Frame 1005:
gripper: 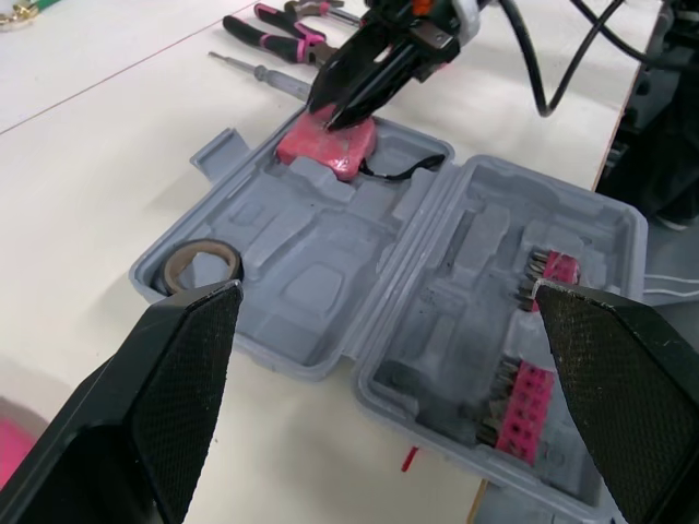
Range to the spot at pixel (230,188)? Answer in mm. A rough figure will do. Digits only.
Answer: 271
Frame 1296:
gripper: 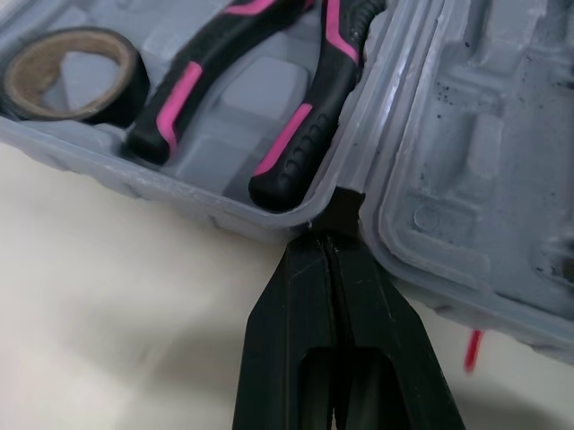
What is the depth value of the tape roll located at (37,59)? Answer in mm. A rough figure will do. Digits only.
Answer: 113
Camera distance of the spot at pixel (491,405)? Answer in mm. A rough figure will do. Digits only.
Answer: 80
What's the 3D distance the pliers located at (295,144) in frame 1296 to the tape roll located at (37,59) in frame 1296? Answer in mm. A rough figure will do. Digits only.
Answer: 92
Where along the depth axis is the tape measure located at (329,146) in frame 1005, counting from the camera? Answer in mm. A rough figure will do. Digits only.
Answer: 291
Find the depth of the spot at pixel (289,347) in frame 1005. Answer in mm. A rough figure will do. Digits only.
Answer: 208
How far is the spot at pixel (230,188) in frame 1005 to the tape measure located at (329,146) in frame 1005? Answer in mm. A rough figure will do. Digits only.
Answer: 72
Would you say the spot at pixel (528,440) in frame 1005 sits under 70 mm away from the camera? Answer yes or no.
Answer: No.
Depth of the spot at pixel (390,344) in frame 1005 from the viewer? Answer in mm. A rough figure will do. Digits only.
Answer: 211
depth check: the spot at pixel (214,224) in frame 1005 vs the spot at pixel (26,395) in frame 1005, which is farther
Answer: spot at pixel (214,224) in frame 1005
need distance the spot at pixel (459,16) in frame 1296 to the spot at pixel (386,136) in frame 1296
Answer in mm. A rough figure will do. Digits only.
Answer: 66
